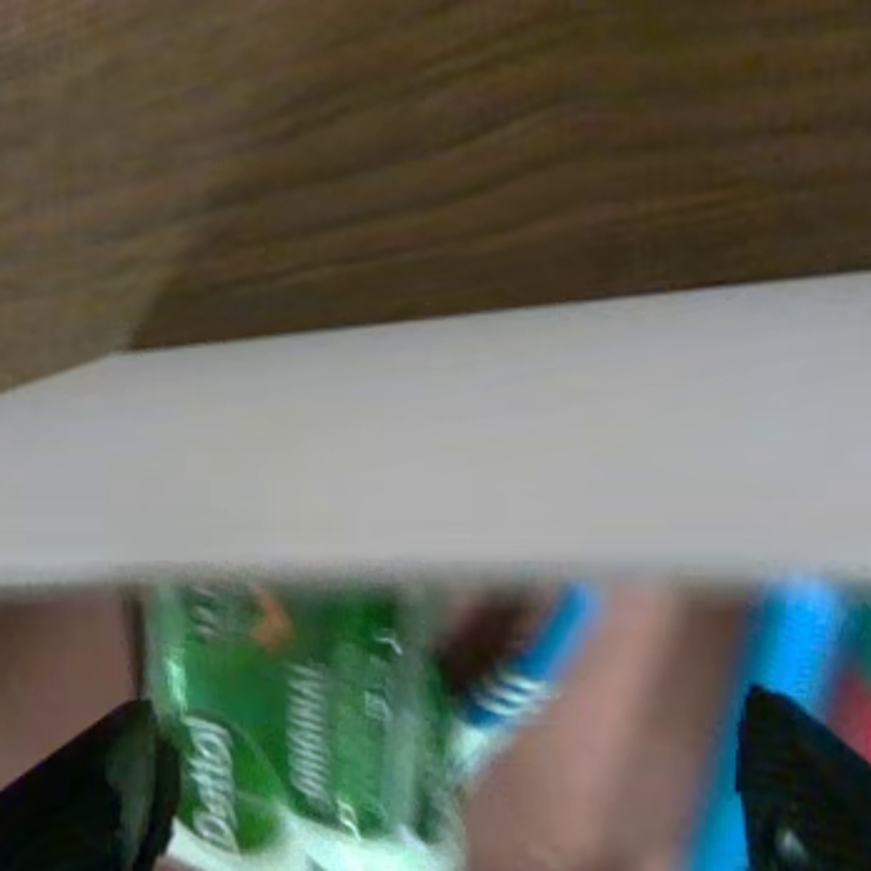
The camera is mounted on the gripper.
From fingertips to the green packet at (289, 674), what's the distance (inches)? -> 1.2 inches
